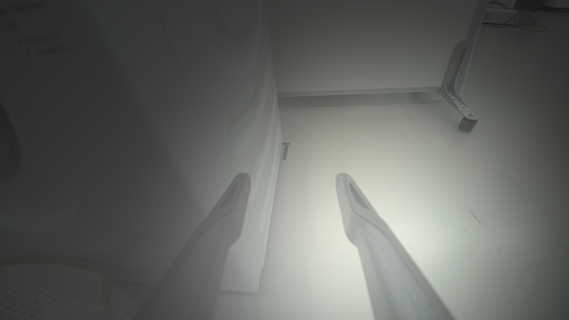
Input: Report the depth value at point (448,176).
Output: 57.9 centimetres.
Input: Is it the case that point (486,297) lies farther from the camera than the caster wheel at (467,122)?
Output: No.
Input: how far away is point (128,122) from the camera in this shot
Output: 14.0 centimetres.
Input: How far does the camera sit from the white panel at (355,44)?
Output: 71.0 centimetres.
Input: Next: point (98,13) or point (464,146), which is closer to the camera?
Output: Point (98,13).
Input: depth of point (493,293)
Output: 37.4 centimetres.
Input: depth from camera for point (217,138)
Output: 22.5 centimetres.
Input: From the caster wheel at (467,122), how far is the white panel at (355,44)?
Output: 43.8 centimetres.
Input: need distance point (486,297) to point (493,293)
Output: 1.8 centimetres.
